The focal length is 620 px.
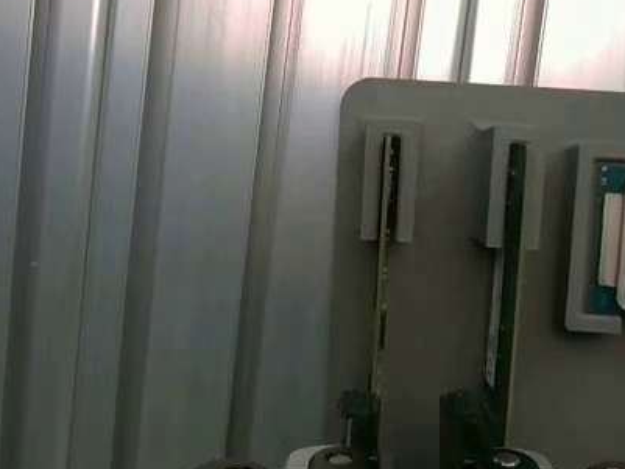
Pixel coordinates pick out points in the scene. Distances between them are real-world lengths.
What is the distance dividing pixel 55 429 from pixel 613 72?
0.224 metres

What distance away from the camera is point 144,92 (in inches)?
8.14

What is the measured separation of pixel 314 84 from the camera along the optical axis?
20.0 cm

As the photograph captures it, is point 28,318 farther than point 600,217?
Yes

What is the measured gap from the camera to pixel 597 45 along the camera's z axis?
190 mm

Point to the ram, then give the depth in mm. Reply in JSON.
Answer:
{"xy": [382, 262], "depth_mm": 176}

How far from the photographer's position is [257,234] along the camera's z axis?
0.208 metres

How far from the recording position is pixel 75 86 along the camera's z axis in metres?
0.209

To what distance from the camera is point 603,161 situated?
0.586 ft

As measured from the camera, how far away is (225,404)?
0.700ft

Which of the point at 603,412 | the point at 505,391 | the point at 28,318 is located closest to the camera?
the point at 505,391

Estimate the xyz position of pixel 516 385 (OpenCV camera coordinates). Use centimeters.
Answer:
(6.7, 4.9, 19.7)

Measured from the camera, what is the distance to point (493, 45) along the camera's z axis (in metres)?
0.194

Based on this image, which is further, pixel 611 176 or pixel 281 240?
pixel 281 240

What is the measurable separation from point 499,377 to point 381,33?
4.51 inches

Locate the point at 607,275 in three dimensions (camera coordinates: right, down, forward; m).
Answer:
(0.090, 0.012, 0.180)

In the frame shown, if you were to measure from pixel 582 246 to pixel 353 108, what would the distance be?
0.084m
